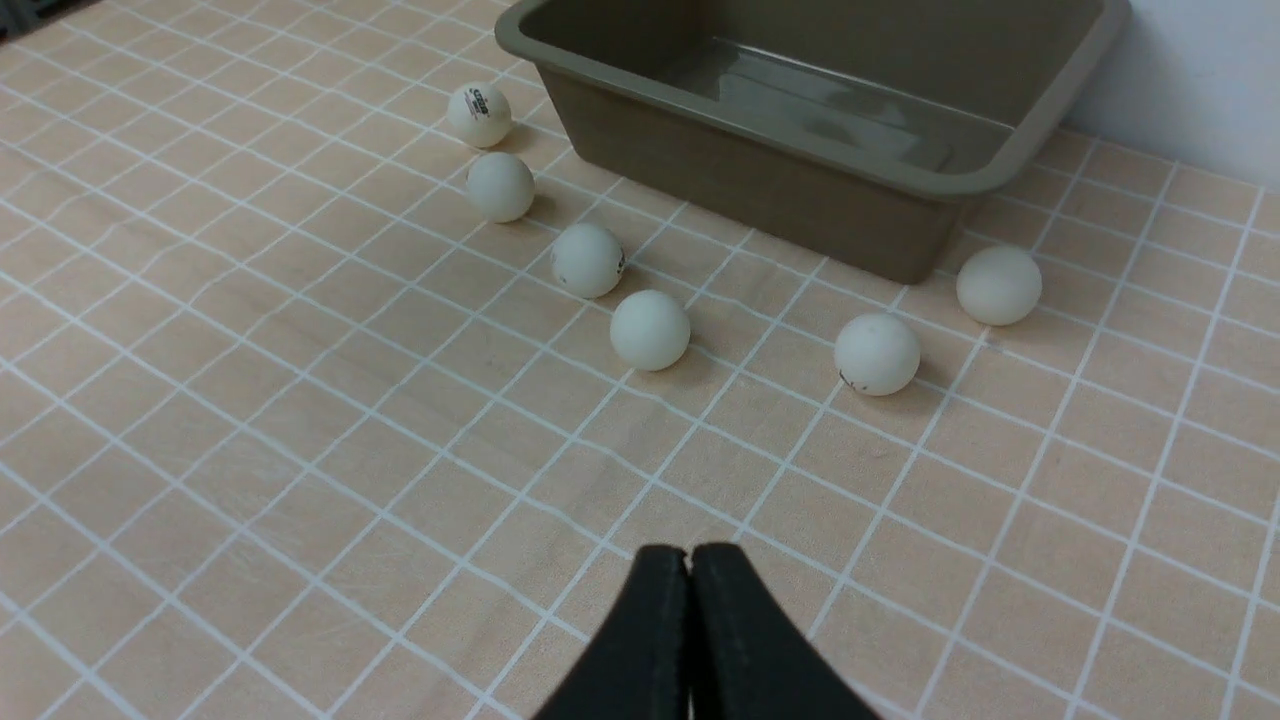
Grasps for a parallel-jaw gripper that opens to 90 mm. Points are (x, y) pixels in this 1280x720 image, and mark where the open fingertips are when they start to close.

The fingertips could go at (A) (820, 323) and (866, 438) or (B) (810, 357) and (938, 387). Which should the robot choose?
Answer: B

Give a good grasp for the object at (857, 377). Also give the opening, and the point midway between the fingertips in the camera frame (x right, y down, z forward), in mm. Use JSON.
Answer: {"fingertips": [[810, 361], [936, 384]], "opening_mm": 60, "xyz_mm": [104, -2, 441]}

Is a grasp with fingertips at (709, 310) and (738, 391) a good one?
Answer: No

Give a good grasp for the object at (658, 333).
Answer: [[569, 350], [729, 333]]

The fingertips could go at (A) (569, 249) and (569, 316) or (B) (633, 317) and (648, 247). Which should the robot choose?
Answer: A

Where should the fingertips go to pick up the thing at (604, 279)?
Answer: [[532, 282], [648, 281]]

